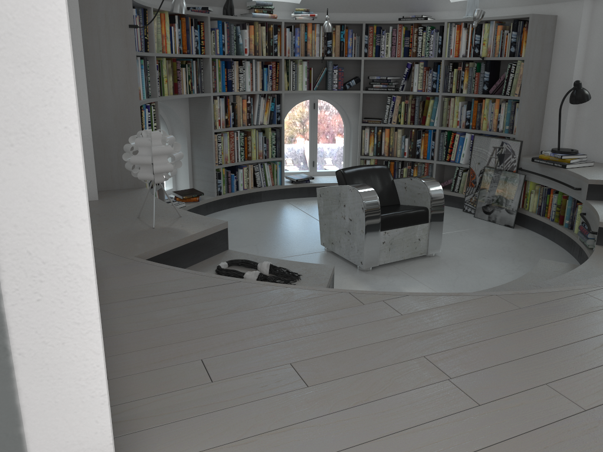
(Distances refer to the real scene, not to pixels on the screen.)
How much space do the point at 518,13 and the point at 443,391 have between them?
5.07 metres

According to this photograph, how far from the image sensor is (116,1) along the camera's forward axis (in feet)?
11.4

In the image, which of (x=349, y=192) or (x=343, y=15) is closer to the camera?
(x=349, y=192)

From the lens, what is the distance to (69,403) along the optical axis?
1.05 m

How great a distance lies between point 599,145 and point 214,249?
3.97 m

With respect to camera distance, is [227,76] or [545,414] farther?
[227,76]

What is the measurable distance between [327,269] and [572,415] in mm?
1548

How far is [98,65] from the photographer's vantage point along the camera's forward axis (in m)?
3.53

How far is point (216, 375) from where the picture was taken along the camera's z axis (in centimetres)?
153

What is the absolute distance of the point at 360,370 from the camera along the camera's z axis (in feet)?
5.13

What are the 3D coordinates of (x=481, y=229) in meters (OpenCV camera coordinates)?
(1.80, 0.19, 5.22)

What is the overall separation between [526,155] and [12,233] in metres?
5.29

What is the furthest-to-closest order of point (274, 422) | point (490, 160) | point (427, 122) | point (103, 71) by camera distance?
point (427, 122), point (490, 160), point (103, 71), point (274, 422)

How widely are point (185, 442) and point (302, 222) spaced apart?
4.18 meters

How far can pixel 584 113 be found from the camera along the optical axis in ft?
16.6

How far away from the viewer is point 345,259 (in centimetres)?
437

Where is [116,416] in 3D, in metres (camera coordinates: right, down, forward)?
(-0.48, 0.53, 1.35)

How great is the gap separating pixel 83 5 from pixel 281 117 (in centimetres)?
293

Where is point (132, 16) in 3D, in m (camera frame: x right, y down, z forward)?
(-1.15, -1.31, 3.53)

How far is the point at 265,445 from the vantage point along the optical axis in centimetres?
125

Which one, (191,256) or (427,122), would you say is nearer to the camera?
(191,256)

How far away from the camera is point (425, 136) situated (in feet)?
19.9

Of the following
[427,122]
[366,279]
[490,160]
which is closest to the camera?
[366,279]
